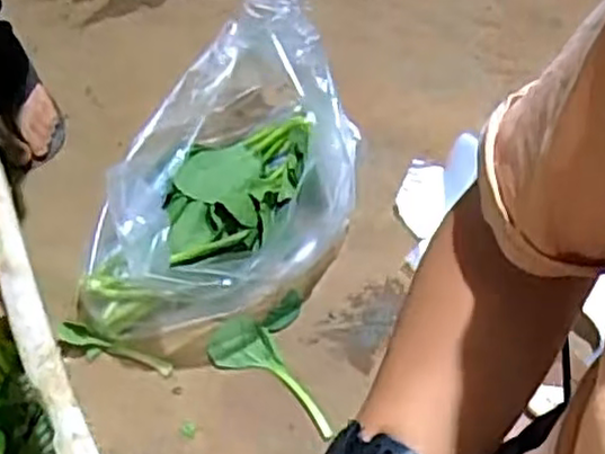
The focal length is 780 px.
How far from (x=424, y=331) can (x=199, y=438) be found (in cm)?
49.4

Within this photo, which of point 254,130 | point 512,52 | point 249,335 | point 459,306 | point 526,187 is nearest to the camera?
point 526,187

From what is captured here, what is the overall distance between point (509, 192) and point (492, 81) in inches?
35.31

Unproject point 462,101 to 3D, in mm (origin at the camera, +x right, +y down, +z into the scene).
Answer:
(241, -189, 1156)

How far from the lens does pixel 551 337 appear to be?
0.41m

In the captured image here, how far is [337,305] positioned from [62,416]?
491 millimetres

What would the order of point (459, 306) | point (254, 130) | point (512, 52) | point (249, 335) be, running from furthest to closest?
1. point (512, 52)
2. point (254, 130)
3. point (249, 335)
4. point (459, 306)

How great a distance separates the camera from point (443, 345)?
39.1 centimetres

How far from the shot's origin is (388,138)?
3.492ft

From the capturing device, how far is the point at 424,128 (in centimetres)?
109.4

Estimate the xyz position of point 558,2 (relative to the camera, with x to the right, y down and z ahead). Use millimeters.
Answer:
(417, -366, 1241)

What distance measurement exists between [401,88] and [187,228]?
0.41 meters

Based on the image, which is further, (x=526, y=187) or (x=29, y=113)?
(x=29, y=113)

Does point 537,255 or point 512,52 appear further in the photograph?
point 512,52

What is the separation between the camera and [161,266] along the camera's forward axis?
0.83 meters

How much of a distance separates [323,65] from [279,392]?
395 mm

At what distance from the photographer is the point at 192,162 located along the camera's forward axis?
1009 millimetres

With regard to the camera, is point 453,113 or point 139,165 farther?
point 453,113

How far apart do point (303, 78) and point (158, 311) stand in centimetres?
31.8

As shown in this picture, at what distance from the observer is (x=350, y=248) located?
3.152ft

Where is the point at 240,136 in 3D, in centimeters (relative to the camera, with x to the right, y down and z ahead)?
(-8.3, -12.2, 104.8)

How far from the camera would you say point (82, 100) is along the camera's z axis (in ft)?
3.62

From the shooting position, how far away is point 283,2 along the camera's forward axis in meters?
0.93
